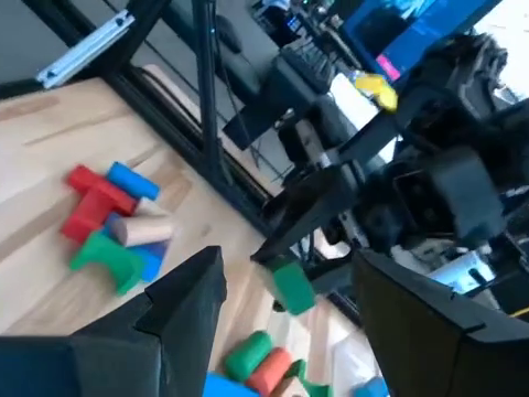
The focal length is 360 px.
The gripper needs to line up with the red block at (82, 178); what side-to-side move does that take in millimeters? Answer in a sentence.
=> The horizontal offset in the image from the tool tip to the red block at (82, 178) is 204 millimeters left.
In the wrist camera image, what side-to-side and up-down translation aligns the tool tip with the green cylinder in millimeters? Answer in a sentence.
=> Along its own axes, the gripper should go toward the green cylinder by 22 millimeters left and 240 millimeters down.
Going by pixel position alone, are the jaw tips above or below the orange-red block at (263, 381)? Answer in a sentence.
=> In the photo, the jaw tips are above the orange-red block at (263, 381).
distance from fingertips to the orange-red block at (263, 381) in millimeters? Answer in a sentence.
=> Distance from the claw tips to the orange-red block at (263, 381) is estimated at 325 millimeters.
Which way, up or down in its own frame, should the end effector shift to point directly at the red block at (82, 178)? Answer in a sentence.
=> For pointing at the red block at (82, 178), the required vertical shift in the tool frame is down.
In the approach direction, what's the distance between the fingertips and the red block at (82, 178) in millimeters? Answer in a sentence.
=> The red block at (82, 178) lies ahead of the gripper tips, along the gripper axis, by 274 millimeters.
